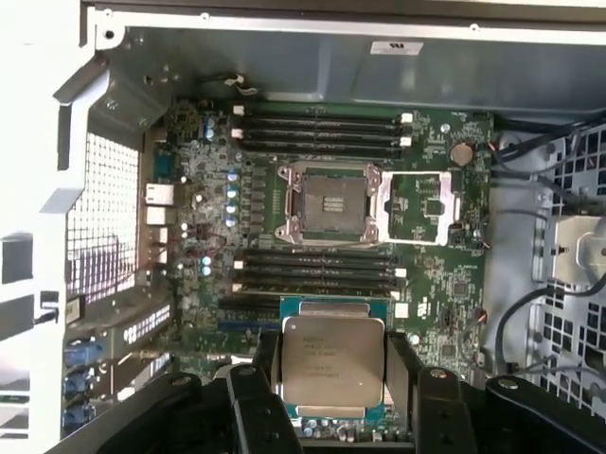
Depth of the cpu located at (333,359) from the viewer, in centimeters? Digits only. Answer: 15.8
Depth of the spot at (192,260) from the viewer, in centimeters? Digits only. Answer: 34.4
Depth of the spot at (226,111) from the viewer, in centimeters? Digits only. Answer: 34.0
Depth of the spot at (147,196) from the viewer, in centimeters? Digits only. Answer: 31.4
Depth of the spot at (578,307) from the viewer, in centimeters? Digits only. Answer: 30.9
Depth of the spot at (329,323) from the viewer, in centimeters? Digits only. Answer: 15.9
